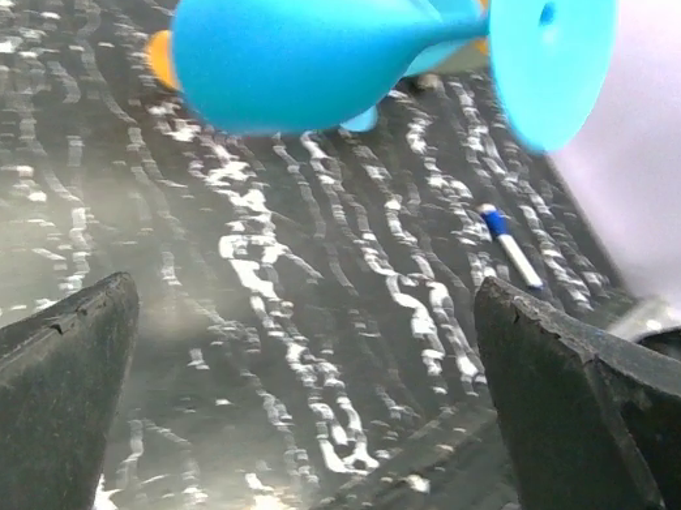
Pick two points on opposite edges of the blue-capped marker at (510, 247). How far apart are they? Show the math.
True span ~ 11.1 cm
Edges: (485, 204), (534, 288)
Span in pixels = sqrt((534 - 485)**2 + (288 - 204)**2) = 97 px
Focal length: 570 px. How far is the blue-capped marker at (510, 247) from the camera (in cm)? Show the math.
Distance from the camera = focal length * true span / span in pixels = 570 * 11.1 / 97 = 65.2 cm
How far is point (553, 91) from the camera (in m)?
0.17
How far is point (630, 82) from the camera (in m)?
0.74
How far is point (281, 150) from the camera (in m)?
0.54
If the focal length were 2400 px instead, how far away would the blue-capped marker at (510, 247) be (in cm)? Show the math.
Distance from the camera = focal length * true span / span in pixels = 2400 * 11.1 / 97 = 274.6 cm
